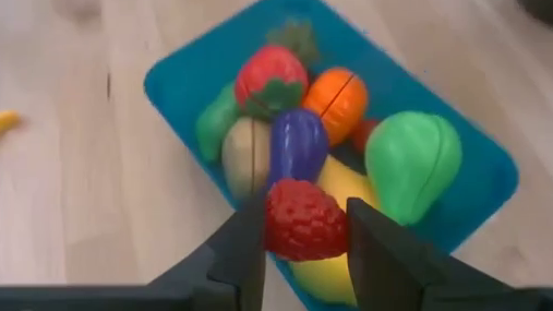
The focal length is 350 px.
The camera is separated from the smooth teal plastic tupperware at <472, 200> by 8 inches.
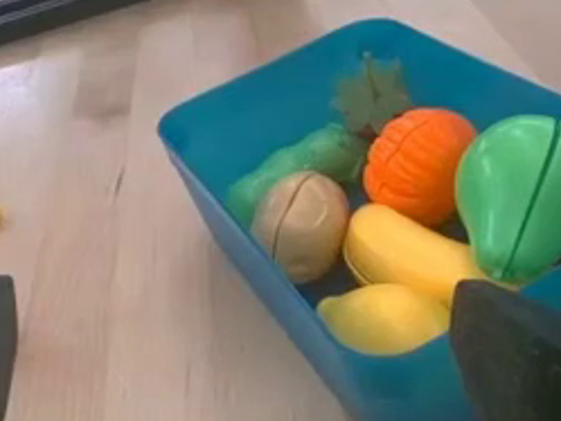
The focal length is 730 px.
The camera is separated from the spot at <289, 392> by 12 inches.
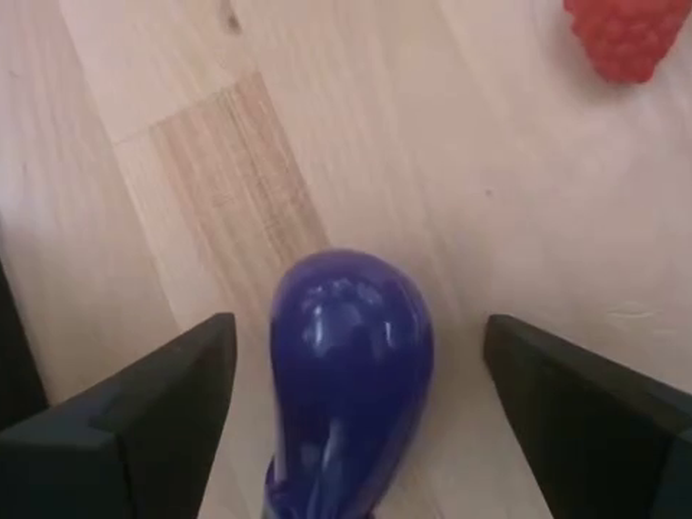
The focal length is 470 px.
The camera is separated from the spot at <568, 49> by 4 inches.
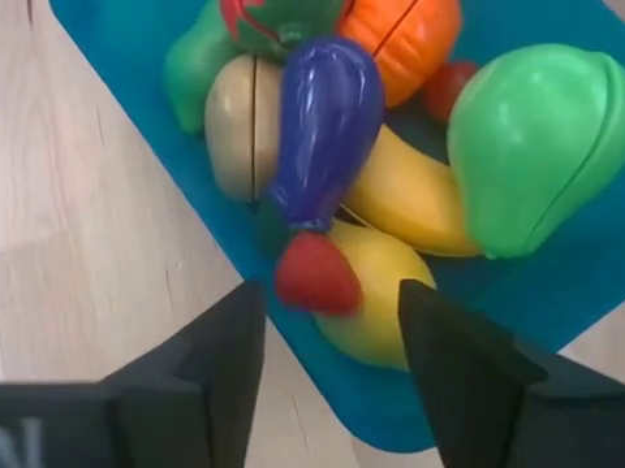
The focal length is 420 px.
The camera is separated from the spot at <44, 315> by 8 inches.
